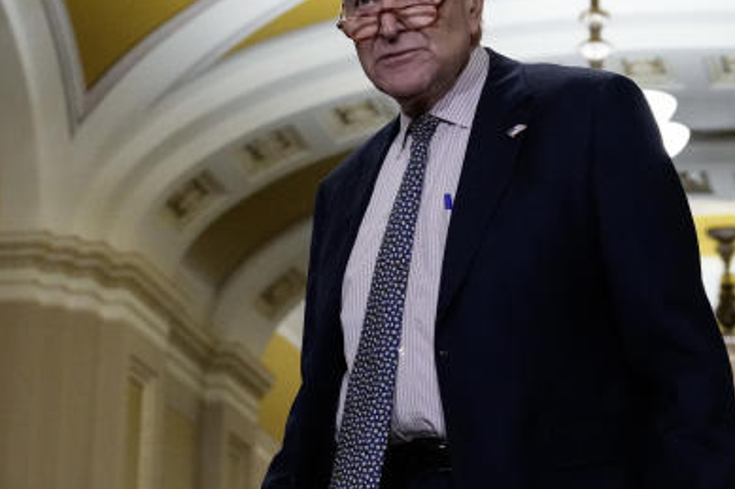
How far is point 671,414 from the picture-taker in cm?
220

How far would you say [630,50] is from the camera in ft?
34.5

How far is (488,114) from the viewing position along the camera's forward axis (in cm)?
248

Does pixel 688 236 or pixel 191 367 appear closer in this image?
pixel 688 236

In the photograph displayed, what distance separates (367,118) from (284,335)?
256 inches

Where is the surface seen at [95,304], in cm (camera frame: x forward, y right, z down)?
(1070, -144, 32)

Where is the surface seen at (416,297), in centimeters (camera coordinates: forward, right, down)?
(239, 6, 6)

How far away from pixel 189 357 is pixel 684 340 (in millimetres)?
10513

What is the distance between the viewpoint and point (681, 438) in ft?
7.15

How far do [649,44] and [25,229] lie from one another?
3.37 meters

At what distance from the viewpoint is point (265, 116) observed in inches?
428

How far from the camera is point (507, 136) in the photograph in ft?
7.99

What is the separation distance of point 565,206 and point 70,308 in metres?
8.43

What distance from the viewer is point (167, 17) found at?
398 inches

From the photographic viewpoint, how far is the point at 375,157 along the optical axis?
2651 mm

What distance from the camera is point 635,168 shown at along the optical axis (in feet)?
7.72

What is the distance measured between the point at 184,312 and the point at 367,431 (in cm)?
978

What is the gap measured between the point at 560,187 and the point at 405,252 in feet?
0.69

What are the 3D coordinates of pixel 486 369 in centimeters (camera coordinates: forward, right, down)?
(225, 13, 14)

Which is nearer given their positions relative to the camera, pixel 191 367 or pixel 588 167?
pixel 588 167
